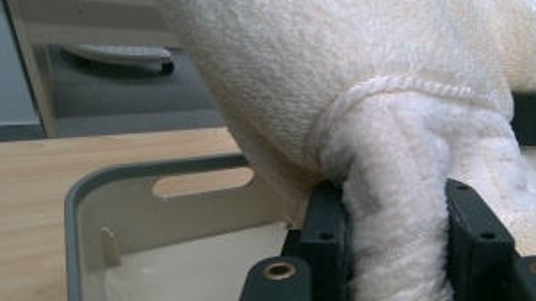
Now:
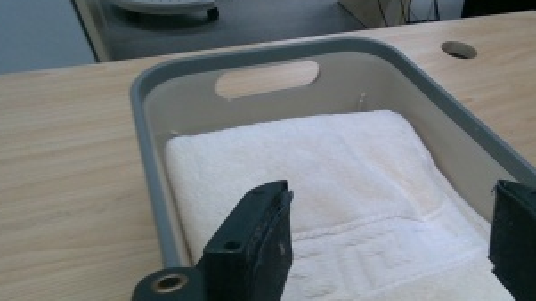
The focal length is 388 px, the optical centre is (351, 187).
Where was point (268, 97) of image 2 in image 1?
[201, 197]
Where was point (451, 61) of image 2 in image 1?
hidden
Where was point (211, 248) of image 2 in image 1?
on the gripper
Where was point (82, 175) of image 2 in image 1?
[1, 265]
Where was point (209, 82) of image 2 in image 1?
[145, 185]
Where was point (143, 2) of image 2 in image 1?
[95, 51]
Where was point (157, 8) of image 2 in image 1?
[110, 57]
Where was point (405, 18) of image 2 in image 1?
hidden
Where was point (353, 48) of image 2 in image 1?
hidden
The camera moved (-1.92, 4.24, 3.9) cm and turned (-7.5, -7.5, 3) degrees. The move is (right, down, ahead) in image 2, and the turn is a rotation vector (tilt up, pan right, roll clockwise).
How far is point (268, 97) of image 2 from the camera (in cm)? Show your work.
In image 1: (201, 197)
Lens distortion: small
With the camera's turn undone = (201, 197) rotated by (7.5, 7.5, -3) degrees = (256, 153)
Parallax in y = 153 - 97 = 56 px
Pixels from centre = 153 - 187 = -34 px
Depth = (focal length * move down - pixels from centre * move ahead) / parallax = (388 * 4.24 - (-34) * 3.9) / 56 = (1645.12 - (-132.6)) / 56 = 1777.72 / 56 = 31.7 cm
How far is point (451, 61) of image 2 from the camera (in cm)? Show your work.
In image 1: hidden, so can't triangulate
Depth by eye ~ 49.6 cm
